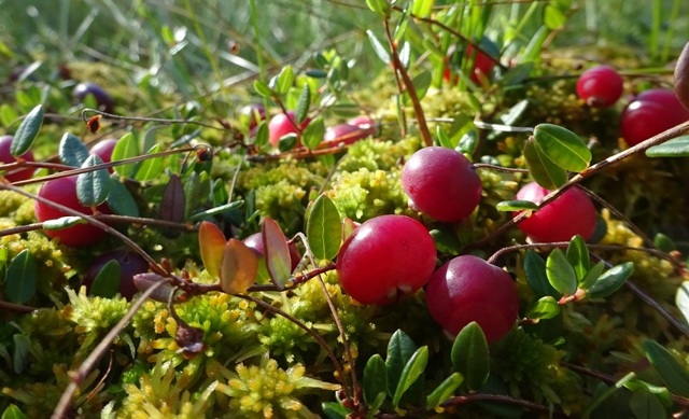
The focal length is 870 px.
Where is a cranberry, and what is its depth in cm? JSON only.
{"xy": [473, 297], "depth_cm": 10.8}
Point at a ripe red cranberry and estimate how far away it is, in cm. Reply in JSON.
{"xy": [385, 260], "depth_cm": 10.8}
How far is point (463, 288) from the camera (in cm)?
10.9
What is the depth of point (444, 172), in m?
0.119
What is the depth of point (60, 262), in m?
0.127
